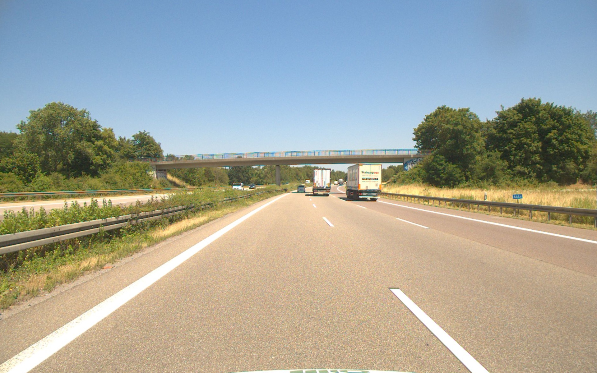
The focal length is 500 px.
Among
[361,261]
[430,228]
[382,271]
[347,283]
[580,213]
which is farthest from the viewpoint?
[580,213]

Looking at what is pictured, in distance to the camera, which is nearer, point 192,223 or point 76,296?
point 76,296

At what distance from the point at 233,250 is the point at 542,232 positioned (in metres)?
11.6

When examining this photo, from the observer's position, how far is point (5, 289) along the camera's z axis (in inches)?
280

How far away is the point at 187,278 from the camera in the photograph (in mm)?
8213

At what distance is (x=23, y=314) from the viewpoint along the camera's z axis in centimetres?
590

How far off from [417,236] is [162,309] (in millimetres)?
11144

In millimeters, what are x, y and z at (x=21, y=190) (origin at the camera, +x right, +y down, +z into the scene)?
(-26047, 587, 46473)

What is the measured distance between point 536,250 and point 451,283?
18.1ft

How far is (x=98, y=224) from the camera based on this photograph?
481 inches

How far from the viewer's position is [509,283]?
26.6 ft

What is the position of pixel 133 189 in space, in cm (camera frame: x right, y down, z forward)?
(-2369, 81, 6993)

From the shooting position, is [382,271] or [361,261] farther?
[361,261]

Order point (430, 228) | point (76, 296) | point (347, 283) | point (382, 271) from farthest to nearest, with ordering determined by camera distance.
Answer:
1. point (430, 228)
2. point (382, 271)
3. point (347, 283)
4. point (76, 296)

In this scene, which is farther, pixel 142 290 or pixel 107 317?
pixel 142 290

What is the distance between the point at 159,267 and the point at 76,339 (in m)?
4.41

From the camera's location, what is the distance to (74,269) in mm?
8698

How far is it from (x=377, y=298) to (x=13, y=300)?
15.8 feet

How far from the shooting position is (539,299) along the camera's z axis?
701 centimetres

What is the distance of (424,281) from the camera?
26.8ft

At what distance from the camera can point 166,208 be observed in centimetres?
1854

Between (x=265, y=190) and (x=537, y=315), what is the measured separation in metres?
65.1

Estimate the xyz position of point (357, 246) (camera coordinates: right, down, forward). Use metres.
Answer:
(1.38, 1.53, 12.77)
